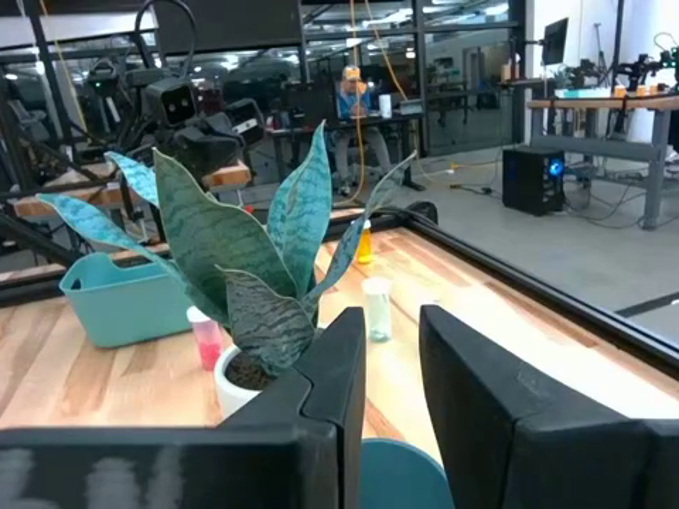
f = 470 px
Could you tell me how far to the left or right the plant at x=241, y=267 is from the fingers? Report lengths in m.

0.072 m left.

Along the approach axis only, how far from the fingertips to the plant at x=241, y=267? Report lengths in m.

0.130 m.

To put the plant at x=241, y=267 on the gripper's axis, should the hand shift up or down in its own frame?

Down.

